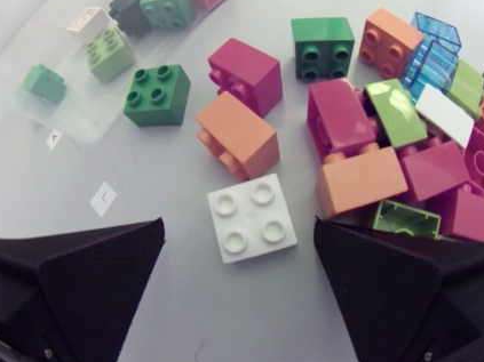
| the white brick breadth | 32 millimeters |
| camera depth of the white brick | 104 millimeters |
